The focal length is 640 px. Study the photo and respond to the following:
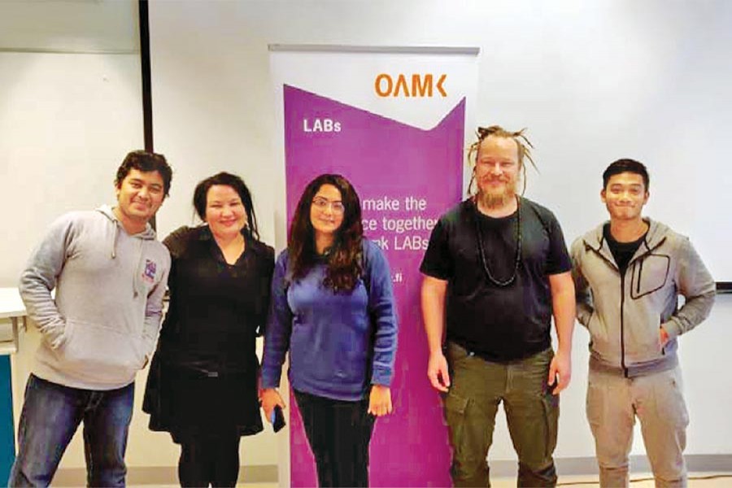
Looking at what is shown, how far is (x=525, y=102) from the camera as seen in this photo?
295cm

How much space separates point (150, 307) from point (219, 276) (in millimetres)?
256

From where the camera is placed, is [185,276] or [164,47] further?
[164,47]

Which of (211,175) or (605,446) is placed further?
(211,175)

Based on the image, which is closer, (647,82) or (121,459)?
(121,459)

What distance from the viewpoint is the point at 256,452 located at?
120 inches

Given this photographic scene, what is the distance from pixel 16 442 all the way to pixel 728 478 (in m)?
3.28

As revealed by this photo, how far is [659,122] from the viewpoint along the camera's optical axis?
119 inches

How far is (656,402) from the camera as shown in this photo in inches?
89.0

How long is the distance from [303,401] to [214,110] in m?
1.38

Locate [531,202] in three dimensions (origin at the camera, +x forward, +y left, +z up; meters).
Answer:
(2.30, -0.60, 0.15)

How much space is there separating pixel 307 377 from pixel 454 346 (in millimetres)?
532

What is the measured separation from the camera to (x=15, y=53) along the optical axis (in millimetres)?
2816

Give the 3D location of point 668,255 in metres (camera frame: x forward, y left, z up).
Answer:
(2.26, -1.07, -0.04)

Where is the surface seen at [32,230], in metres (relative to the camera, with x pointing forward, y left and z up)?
(2.88, 1.50, 0.06)

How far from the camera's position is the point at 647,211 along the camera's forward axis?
3.04 m

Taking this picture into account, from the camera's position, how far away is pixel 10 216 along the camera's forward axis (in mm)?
2863

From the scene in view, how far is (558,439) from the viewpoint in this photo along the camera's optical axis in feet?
10.4

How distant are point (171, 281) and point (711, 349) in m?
2.59

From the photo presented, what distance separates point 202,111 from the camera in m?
2.86

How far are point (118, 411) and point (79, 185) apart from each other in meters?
1.19
